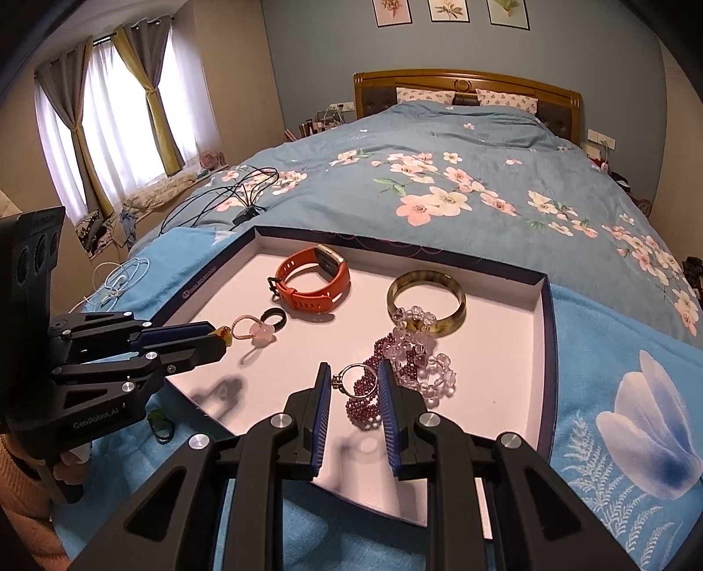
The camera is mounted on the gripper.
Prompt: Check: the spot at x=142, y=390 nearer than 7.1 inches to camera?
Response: Yes

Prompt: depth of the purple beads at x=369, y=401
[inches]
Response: 6.1

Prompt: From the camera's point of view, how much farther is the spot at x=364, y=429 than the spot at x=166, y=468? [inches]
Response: 3.7

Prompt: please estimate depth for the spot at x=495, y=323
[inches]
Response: 7.2

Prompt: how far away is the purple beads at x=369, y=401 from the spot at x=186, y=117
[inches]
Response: 112.6

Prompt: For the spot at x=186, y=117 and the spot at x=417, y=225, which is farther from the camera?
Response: spot at x=186, y=117

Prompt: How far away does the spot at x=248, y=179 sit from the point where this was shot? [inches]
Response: 34.5

